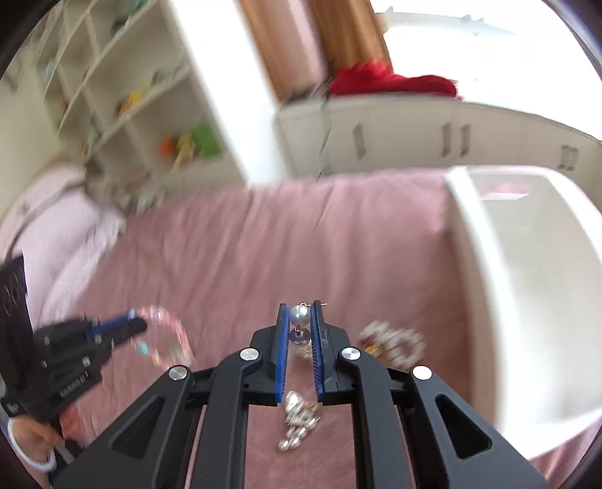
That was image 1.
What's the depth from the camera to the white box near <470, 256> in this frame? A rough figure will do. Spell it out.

Eight inches

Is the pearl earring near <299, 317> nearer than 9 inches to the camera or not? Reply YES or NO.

YES

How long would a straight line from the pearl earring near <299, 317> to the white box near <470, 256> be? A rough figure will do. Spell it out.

Eight inches

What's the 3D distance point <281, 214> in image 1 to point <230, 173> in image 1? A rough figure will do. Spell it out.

Thirteen inches

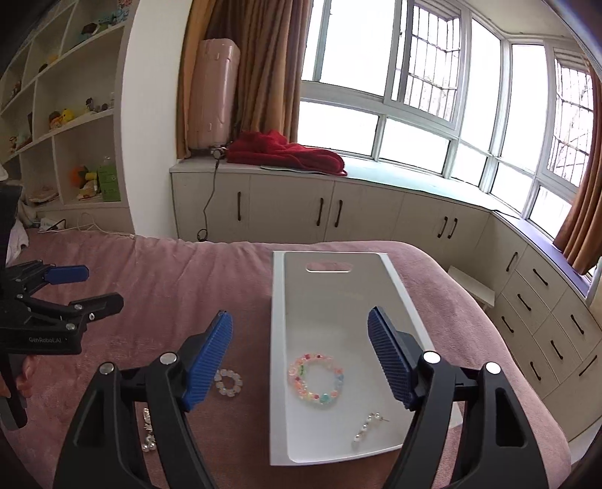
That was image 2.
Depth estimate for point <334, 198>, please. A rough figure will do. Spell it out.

Thirty-eight inches

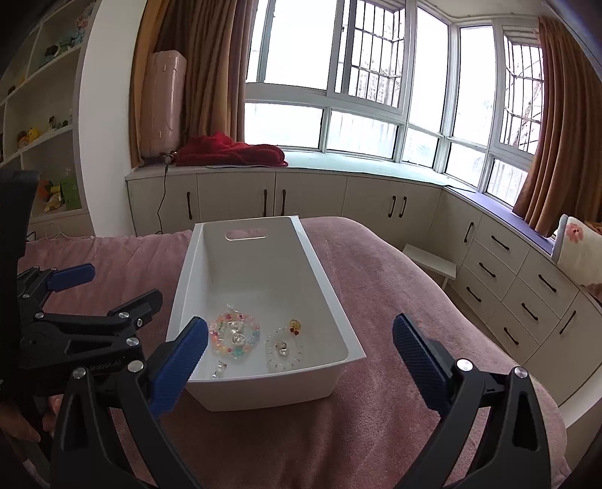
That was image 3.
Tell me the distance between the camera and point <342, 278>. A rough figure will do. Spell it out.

Sixteen inches

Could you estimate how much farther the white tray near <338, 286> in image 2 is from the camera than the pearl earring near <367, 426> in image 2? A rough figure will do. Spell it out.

Seven inches

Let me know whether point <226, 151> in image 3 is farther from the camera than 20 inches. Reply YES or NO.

YES

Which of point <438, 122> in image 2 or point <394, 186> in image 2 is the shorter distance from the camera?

Point <394, 186> in image 2

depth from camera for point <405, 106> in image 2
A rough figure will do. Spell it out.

Fifty inches

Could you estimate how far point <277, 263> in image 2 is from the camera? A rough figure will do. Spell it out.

Thirteen inches

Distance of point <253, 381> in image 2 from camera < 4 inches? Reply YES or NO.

NO

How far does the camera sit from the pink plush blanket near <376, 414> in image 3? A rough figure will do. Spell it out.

Eight inches

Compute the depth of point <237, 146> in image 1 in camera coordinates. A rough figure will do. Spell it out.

Twenty-four inches

